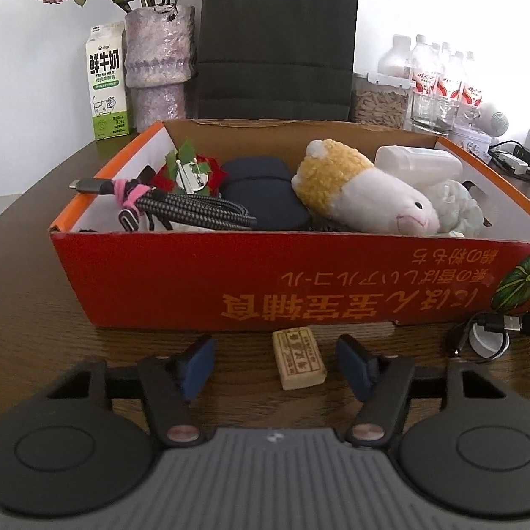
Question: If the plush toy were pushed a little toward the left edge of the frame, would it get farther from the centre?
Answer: no

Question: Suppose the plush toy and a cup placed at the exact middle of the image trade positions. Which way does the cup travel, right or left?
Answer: right

